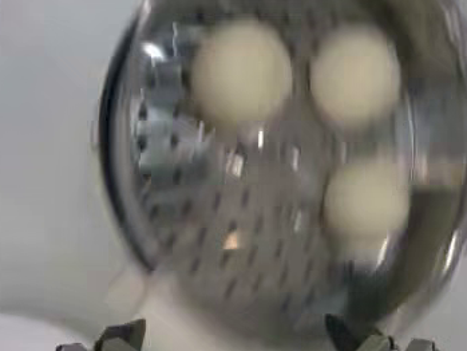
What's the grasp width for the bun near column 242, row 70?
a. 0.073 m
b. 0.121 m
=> a.
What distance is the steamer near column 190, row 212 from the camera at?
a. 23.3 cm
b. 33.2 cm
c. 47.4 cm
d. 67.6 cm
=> b.
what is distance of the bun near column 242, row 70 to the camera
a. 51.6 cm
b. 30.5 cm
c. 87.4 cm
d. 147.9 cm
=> b.
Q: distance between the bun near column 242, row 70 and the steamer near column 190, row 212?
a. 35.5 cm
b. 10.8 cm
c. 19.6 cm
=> b.
